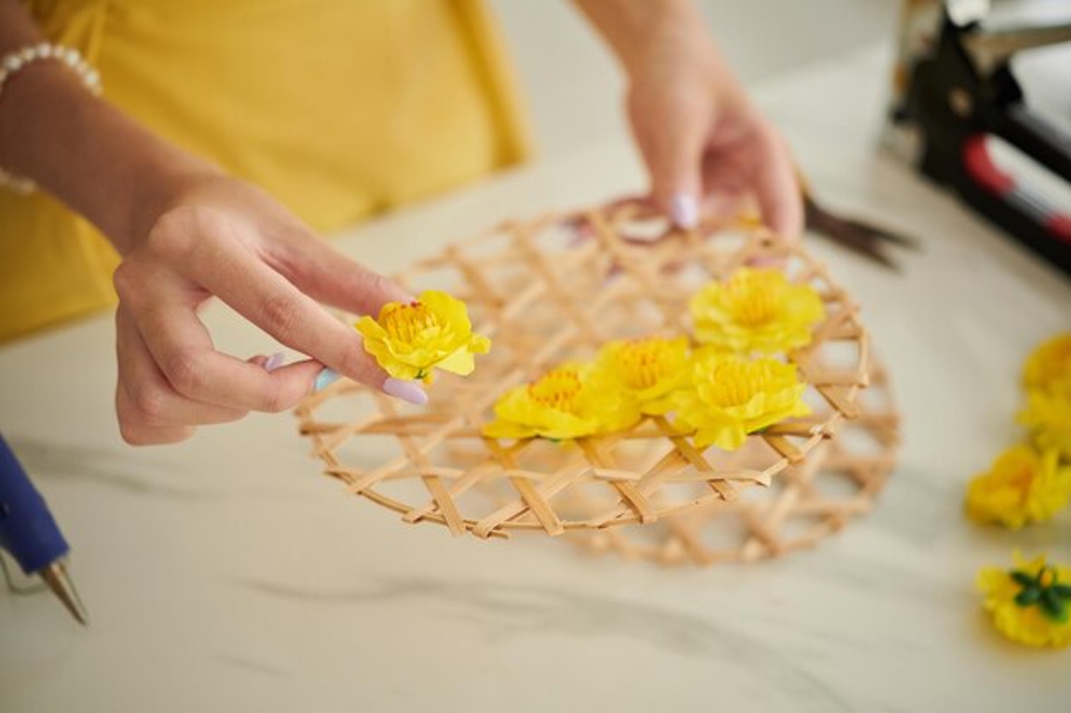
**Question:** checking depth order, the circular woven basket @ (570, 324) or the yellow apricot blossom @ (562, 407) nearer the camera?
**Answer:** yellow apricot blossom

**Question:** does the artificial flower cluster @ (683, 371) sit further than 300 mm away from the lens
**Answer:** Yes.

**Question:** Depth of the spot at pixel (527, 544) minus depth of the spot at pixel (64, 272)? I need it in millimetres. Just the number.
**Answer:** -97

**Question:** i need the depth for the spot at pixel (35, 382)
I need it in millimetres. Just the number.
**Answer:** 638

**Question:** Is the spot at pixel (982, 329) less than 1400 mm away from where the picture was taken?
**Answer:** Yes.

